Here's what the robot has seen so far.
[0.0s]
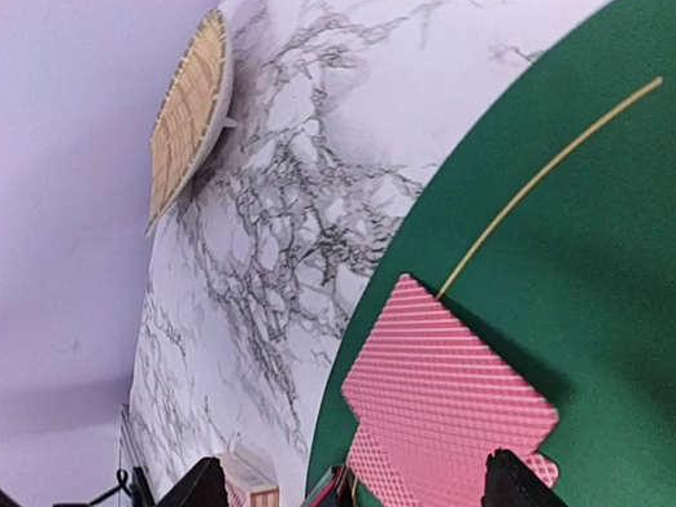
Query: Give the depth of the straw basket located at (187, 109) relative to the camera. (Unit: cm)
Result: approximately 42.7 centimeters
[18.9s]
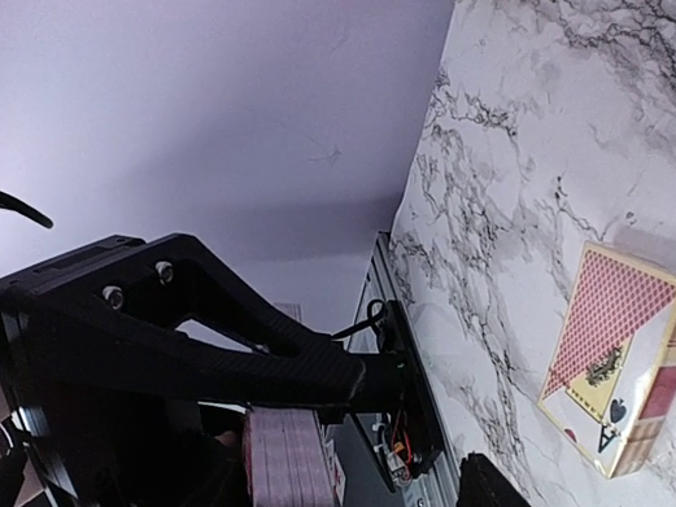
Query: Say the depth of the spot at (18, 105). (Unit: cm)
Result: approximately 42.9 centimeters
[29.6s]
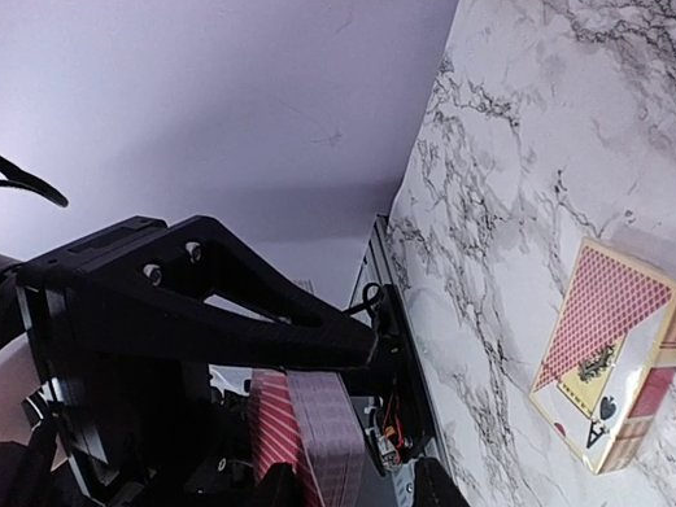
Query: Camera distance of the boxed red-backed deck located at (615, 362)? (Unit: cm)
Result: approximately 15.7 centimeters
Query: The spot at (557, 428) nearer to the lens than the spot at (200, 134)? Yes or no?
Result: yes
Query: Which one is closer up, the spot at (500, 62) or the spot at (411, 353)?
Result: the spot at (500, 62)
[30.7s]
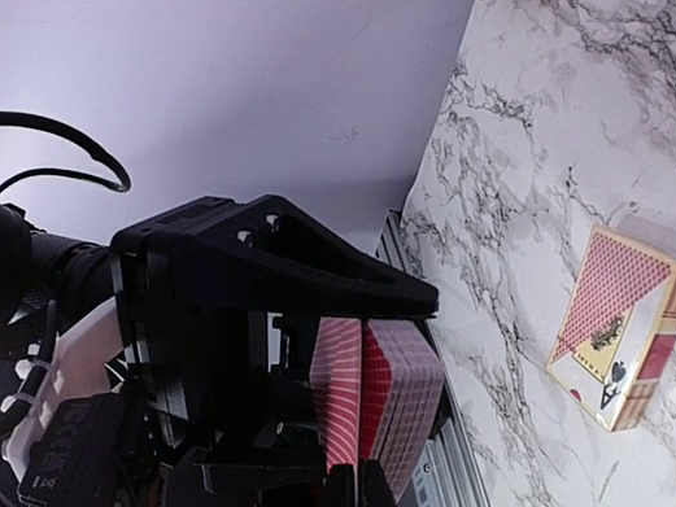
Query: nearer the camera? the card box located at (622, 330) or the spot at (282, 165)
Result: the card box located at (622, 330)
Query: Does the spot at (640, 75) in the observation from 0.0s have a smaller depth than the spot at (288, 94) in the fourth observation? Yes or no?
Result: yes
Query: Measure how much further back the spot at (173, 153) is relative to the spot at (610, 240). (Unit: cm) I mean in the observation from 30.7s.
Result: approximately 35.1 centimeters
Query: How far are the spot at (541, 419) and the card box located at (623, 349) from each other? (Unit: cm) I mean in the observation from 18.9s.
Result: approximately 9.6 centimeters
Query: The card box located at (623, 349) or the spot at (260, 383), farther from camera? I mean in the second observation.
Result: the card box located at (623, 349)
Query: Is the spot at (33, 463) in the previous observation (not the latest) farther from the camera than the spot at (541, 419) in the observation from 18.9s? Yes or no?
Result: no
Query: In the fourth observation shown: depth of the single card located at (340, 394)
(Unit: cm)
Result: approximately 14.3 centimeters
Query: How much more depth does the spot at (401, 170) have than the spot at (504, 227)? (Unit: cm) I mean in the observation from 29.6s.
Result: approximately 27.7 centimeters
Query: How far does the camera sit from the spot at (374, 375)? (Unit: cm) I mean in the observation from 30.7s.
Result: approximately 11.6 centimeters
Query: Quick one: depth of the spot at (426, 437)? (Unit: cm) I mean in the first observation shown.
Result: approximately 16.1 centimeters
